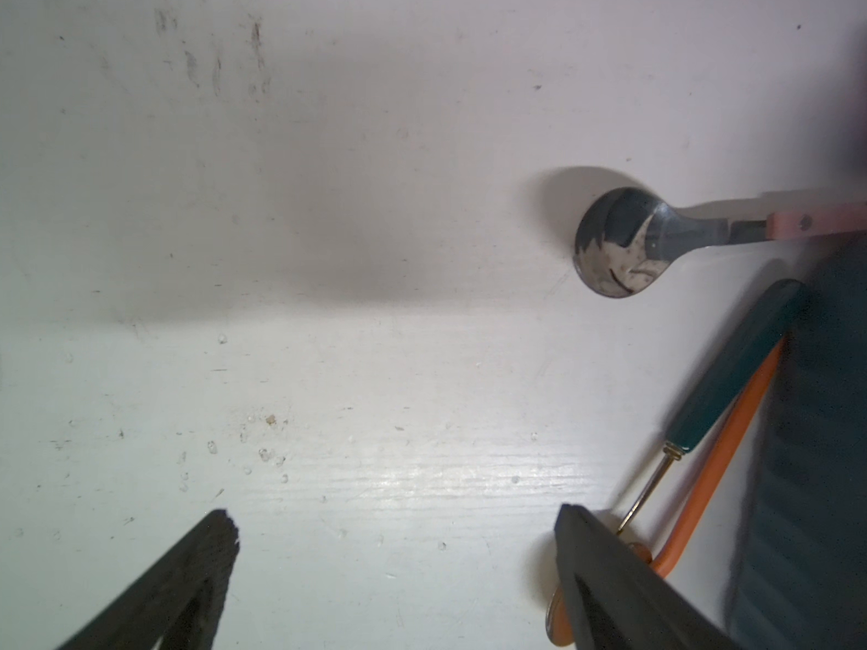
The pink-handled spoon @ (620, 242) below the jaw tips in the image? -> No.
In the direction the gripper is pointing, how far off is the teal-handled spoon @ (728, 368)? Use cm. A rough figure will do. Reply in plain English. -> It's 7 centimeters.
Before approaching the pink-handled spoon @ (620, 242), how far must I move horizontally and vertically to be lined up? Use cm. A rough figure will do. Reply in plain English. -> About 8 centimeters right and 5 centimeters up.
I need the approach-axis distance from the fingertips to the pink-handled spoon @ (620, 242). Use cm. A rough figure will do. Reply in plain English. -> 6 centimeters more.
